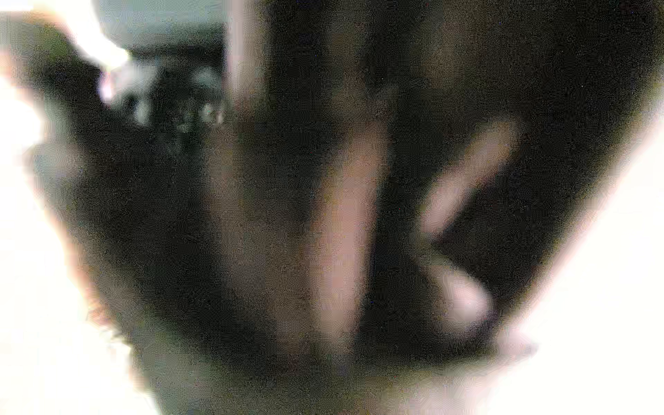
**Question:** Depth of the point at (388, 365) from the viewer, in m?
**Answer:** 0.043 meters

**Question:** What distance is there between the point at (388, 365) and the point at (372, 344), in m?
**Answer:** 0.005 meters

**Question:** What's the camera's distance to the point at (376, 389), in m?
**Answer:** 0.046 meters

